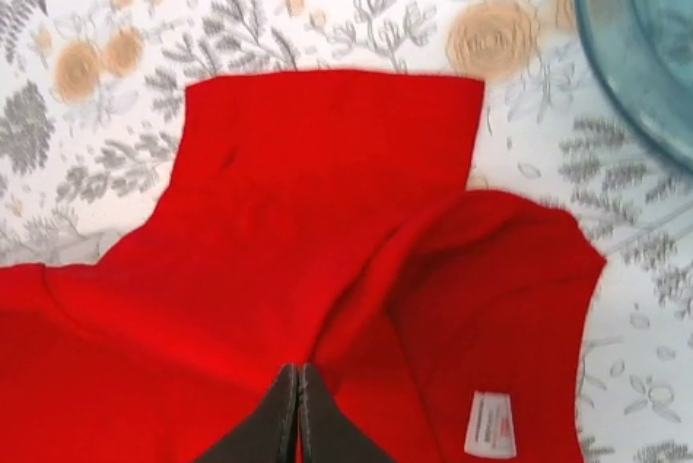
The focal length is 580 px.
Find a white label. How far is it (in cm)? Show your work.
Position in the image: (492, 425)
Opposite edges: (490, 393), (490, 457)
Size in pixels = 457 - 393 = 64 px
Physical size: about 2.7 cm
Distance = focal length * physical size / size in pixels = 580 * 2.7 / 64 = 24.5 cm
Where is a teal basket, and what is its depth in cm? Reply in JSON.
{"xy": [668, 78], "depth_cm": 22.3}
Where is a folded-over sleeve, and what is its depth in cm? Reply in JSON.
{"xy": [333, 135], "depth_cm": 28.8}
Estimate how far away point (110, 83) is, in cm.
35.8
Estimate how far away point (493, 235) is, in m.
0.244
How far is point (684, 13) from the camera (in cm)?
22.1
